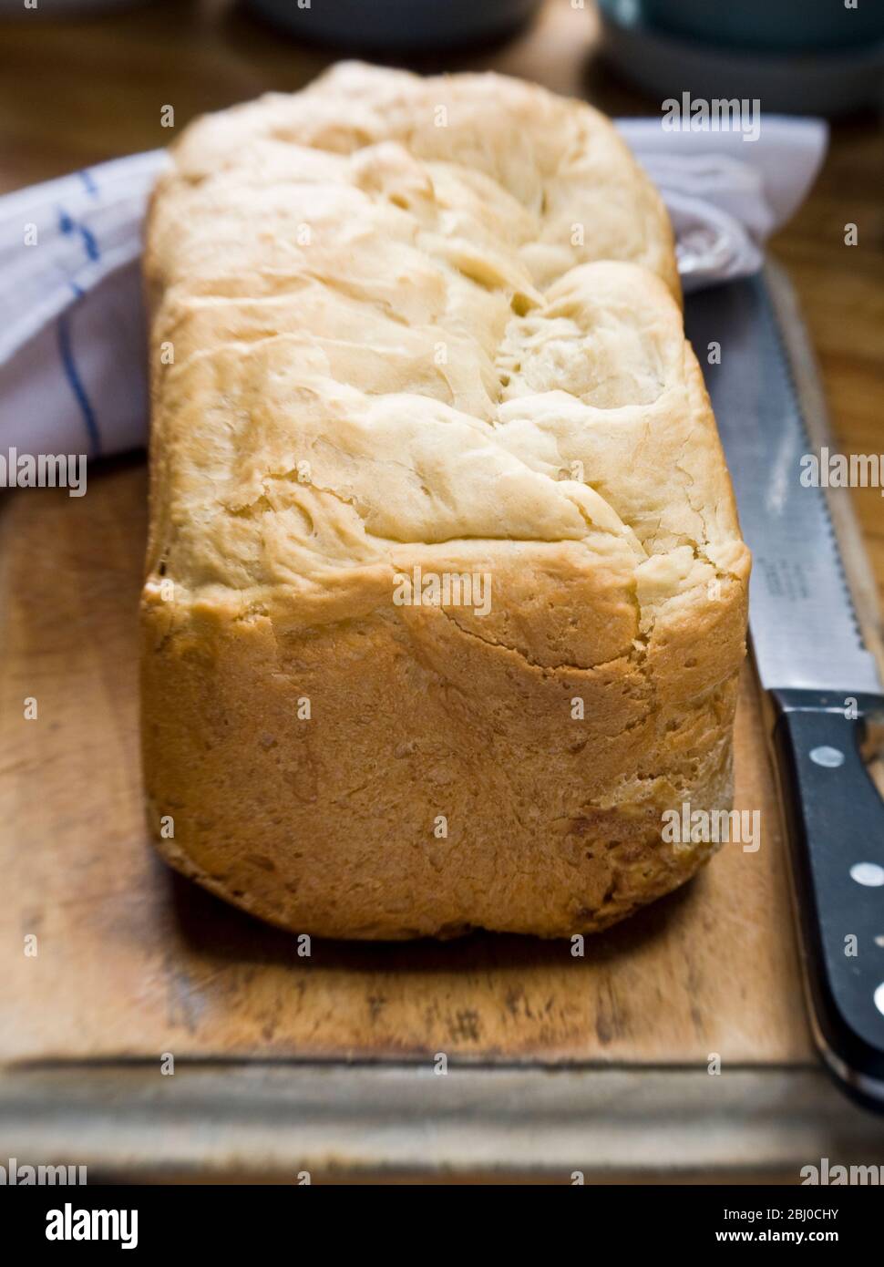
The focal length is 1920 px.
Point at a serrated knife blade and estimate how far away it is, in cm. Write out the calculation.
Position in the image: (776, 502)
Opposite edges: (727, 285), (826, 688)
Span in the image = sqrt((826 - 727)^2 + (688 - 285)^2) = 415 px
Actual span ≈ 10.9 cm
Depth = focal length * actual span / span in the image = 1920 * 10.9 / 415 = 50.4 cm
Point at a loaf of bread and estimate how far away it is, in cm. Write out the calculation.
Position in the image: (427, 513)
Opposite edges: (395, 77), (458, 932)
Span in the image = sqrt((458 - 395)^2 + (932 - 77)^2) = 857 px
Actual span ≈ 18.3 cm
Depth = focal length * actual span / span in the image = 1920 * 18.3 / 857 = 41.0 cm
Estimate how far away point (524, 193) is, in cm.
49.6
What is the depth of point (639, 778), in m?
0.405
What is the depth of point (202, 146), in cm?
49.1
